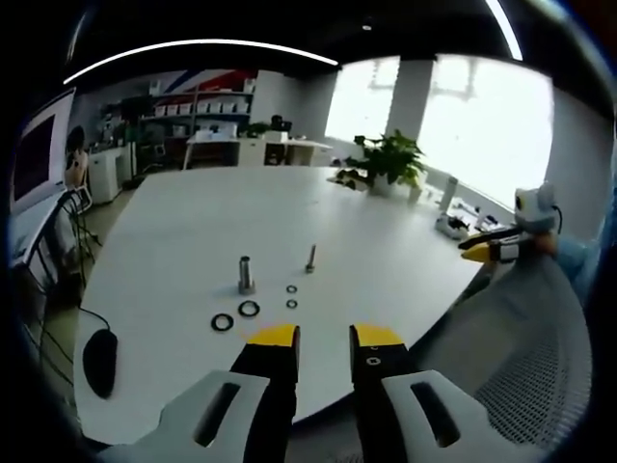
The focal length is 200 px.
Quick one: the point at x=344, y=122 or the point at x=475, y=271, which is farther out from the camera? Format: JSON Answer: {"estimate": "point at x=344, y=122"}
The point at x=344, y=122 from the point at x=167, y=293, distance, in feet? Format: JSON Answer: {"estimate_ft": 13.9}
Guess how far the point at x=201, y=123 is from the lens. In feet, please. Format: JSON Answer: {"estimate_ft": 13.1}
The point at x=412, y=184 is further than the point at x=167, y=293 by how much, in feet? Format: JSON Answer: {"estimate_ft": 2.5}
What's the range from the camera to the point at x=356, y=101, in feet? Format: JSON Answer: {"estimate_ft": 11.0}
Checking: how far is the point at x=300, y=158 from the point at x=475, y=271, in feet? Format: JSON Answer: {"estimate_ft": 11.4}
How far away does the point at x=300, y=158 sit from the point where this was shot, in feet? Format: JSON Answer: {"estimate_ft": 11.6}
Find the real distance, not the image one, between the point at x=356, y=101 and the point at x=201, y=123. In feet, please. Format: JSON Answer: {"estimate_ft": 12.5}
